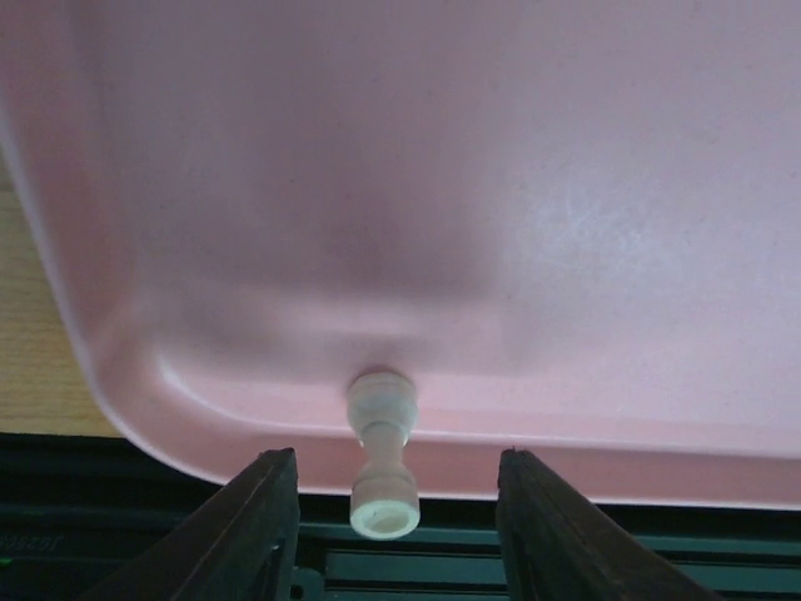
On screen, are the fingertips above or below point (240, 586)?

above

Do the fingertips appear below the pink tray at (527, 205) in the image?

yes

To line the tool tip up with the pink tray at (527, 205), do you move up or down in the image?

up

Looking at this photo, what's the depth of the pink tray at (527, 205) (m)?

0.088

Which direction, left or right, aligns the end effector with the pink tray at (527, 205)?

right

